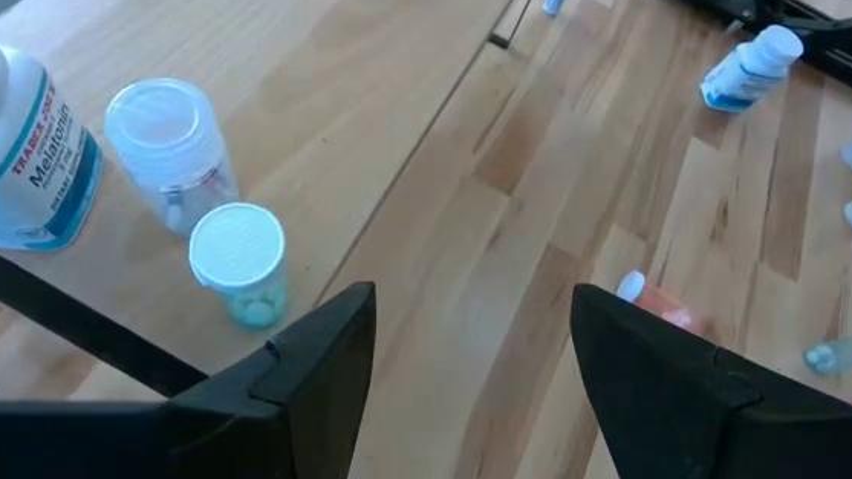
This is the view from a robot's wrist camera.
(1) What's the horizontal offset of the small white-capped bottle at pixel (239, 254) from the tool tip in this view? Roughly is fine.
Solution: left by 67 millimetres
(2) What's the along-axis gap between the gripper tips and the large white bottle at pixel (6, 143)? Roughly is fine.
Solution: 47 millimetres
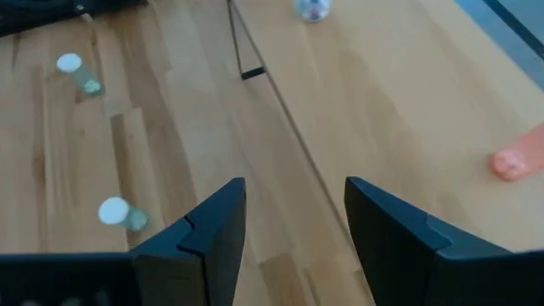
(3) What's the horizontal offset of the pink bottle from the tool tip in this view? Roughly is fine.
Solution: right by 152 millimetres
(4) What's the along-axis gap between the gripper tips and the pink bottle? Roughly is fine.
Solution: 81 millimetres
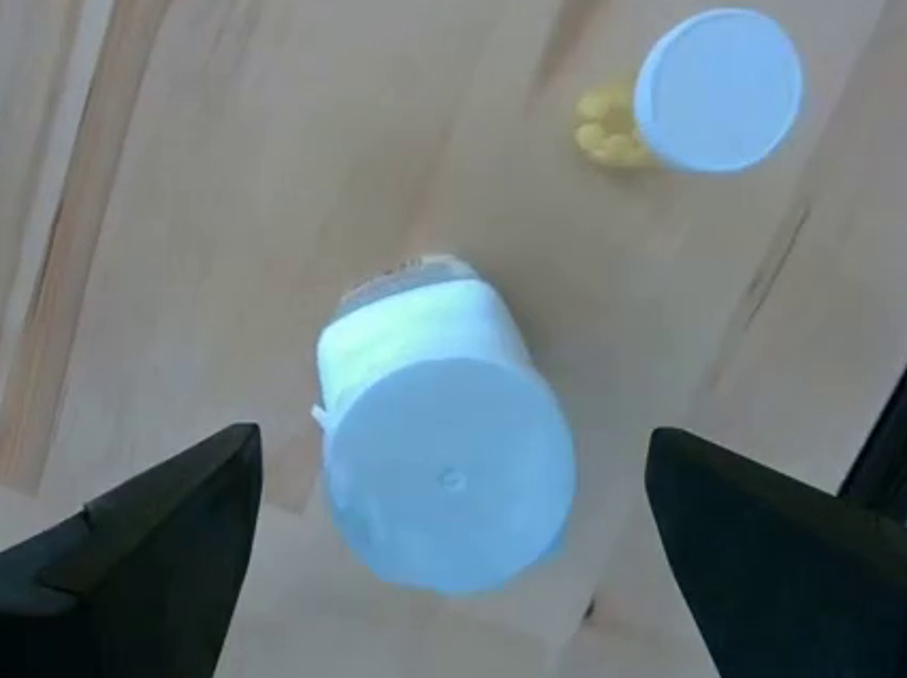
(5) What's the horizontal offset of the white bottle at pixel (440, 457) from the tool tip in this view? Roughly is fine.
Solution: left by 5 millimetres
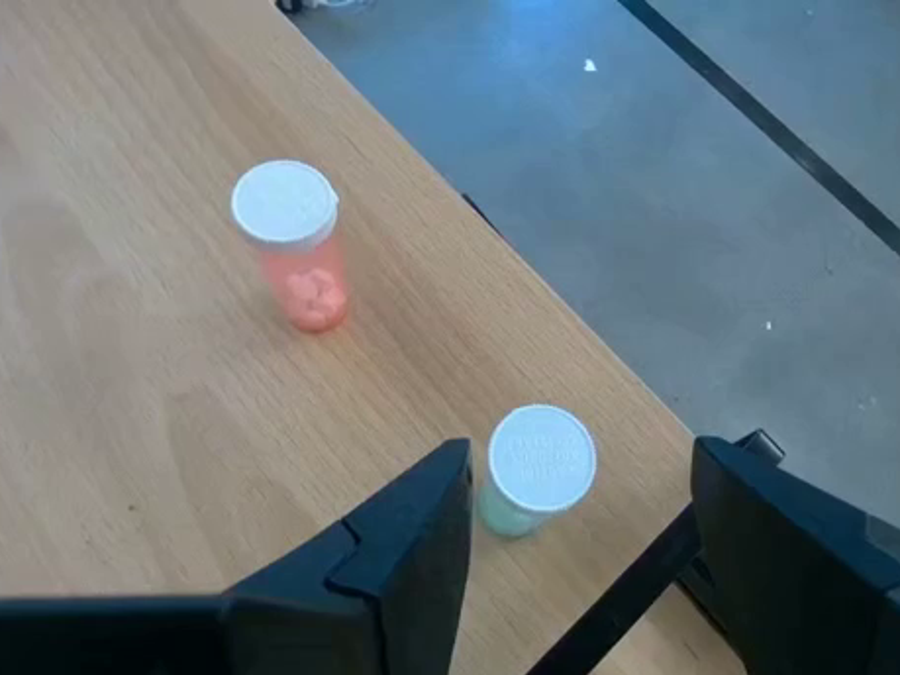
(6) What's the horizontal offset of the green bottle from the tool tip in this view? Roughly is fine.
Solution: left by 9 millimetres
